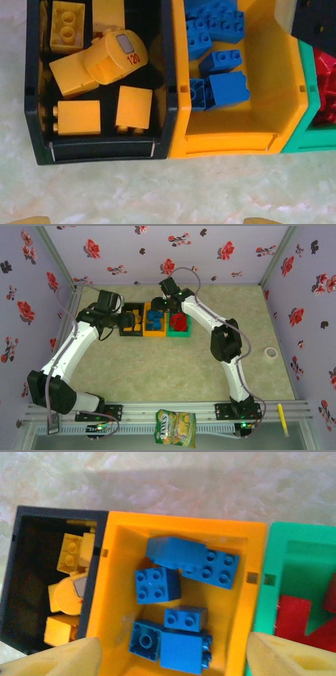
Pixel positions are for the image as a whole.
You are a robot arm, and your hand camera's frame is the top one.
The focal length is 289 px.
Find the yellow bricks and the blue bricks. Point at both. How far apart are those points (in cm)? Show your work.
Yellow bricks: pixel (78, 116), depth ≈ 26.5 cm
Blue bricks: pixel (227, 88), depth ≈ 29.5 cm
Gap in the image plane ≈ 14.9 cm
Depth gap = 29.5 - 26.5 = 3.0 cm
Distance = sqrt(gap in the image plane^2 + depth gap^2) = sqrt(14.9^2 + 3.0^2) = 15.2 cm
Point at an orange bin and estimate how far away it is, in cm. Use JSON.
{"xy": [230, 144], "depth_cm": 28.2}
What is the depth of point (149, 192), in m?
0.300
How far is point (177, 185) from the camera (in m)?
0.307
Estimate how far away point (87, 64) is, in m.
0.261
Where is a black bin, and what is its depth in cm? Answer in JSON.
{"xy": [100, 151], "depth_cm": 26.0}
